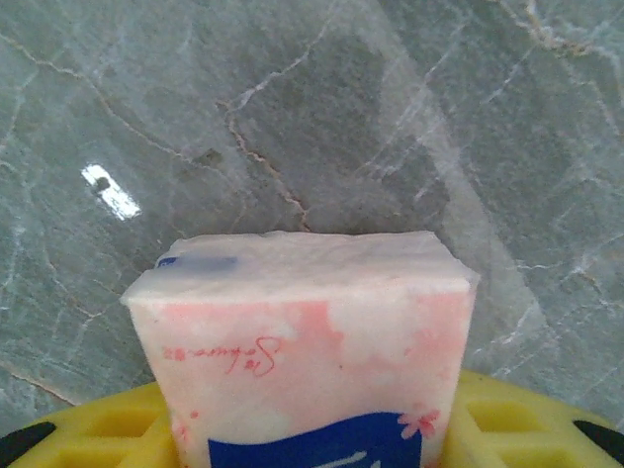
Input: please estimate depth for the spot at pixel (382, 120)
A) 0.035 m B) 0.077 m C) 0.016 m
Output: B)
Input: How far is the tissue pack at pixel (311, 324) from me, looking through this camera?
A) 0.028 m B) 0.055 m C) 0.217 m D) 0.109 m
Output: B)
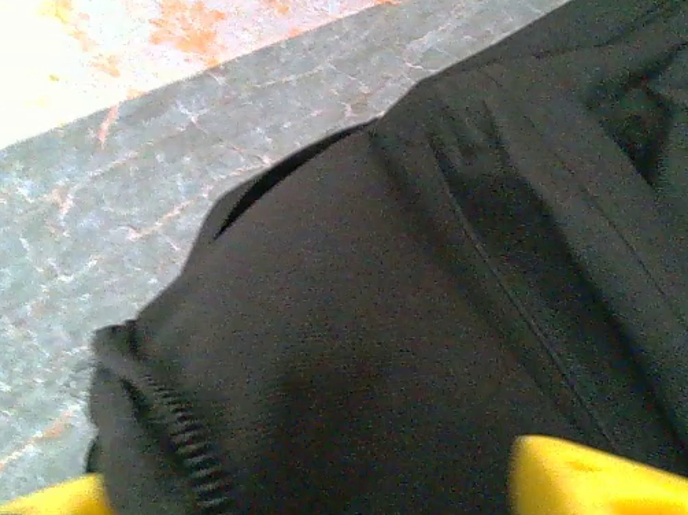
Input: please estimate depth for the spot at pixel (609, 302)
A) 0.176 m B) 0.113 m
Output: A)
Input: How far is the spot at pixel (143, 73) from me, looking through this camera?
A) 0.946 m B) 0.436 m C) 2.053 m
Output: B)
